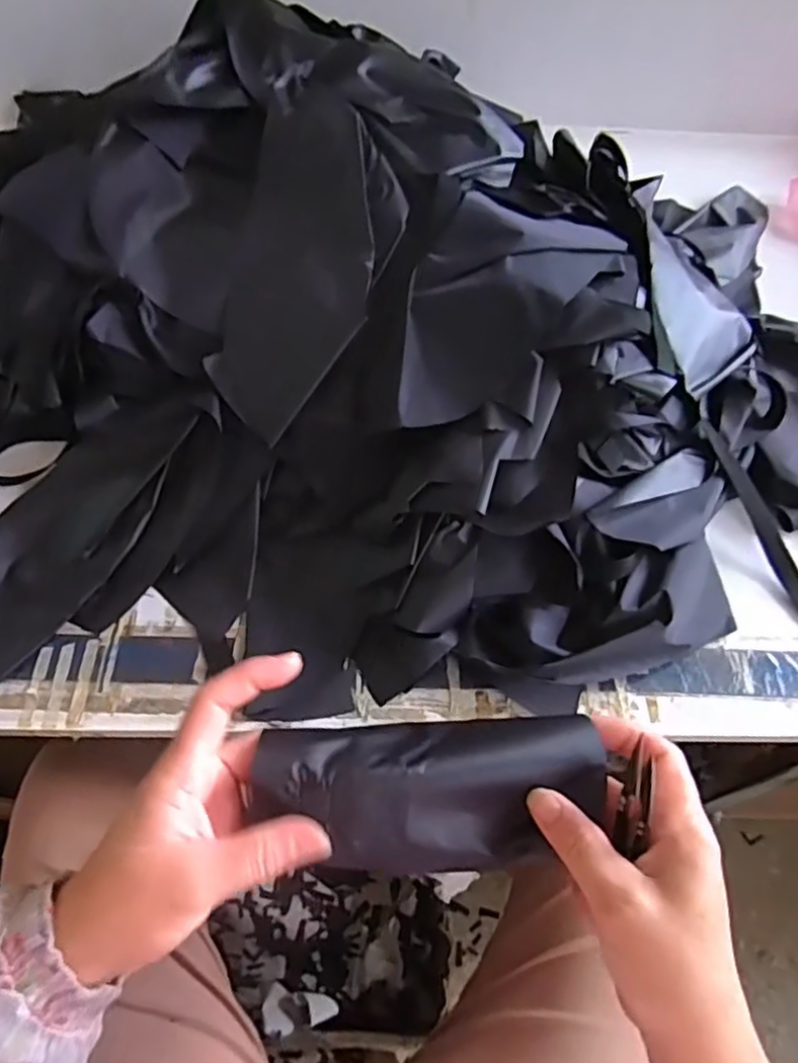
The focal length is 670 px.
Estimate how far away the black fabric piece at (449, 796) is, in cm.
33.2
